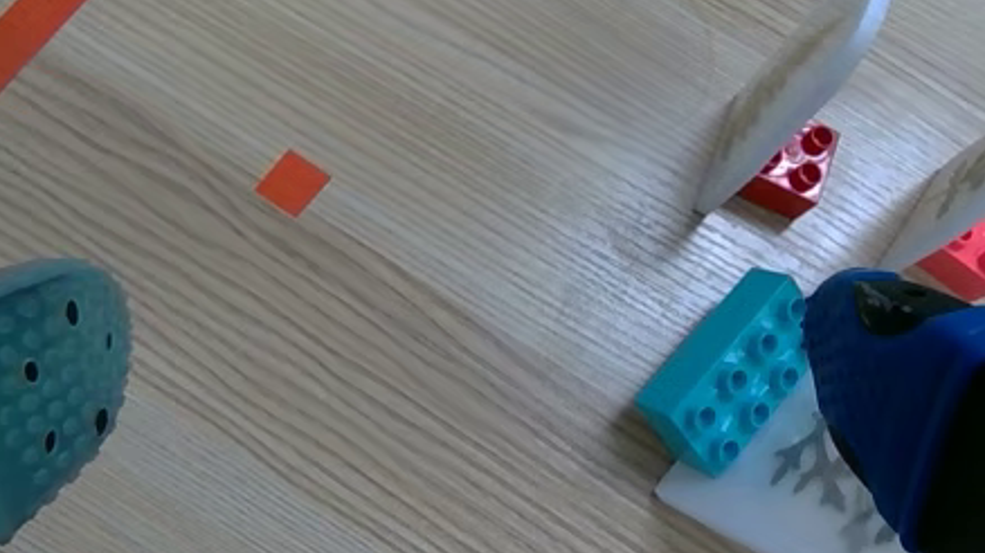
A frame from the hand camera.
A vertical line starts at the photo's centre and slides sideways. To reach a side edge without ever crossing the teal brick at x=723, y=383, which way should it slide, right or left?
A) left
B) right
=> A)
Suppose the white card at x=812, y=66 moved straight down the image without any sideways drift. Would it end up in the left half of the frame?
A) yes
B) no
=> B)
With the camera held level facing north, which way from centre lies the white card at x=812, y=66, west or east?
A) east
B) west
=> A)
